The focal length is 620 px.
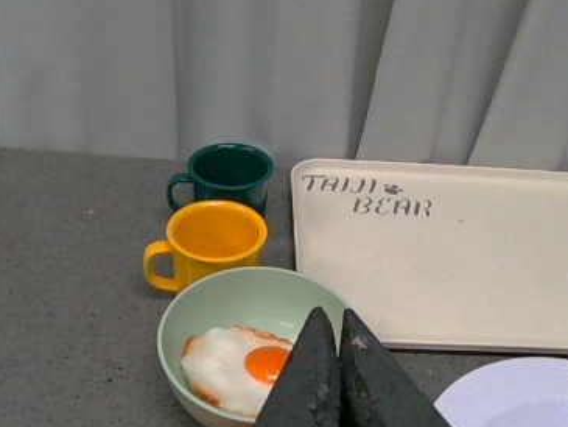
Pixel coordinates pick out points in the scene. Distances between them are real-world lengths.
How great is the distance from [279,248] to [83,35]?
0.948 ft

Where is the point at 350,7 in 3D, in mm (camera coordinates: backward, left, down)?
(-588, -63, -194)

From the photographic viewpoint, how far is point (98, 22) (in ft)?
1.98

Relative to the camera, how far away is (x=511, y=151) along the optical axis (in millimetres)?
681

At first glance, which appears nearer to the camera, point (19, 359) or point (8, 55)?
point (19, 359)

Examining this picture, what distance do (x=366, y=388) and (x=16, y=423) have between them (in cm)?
38.1

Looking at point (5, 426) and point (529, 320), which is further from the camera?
point (529, 320)

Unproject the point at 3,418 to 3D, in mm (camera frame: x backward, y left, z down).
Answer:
(-396, 182, 133)

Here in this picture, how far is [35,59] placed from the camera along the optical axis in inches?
24.84

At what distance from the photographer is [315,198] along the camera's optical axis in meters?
0.65

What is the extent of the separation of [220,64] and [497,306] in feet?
1.16

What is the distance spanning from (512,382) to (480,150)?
1.066 ft

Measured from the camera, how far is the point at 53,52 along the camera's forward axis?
2.050ft

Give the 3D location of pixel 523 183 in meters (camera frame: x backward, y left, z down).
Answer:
(-0.699, -0.267, -0.034)

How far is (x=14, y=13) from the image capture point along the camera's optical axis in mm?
604

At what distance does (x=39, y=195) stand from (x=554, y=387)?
49.2cm

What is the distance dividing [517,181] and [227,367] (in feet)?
1.43

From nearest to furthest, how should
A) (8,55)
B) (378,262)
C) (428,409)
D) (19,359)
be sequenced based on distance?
(428,409), (19,359), (378,262), (8,55)

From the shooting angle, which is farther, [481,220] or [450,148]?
[450,148]

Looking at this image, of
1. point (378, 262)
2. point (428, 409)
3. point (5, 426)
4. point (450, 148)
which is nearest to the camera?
point (428, 409)

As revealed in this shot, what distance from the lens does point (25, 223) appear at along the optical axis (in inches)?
22.82

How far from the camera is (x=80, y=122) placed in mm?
668

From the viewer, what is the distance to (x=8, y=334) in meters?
0.46
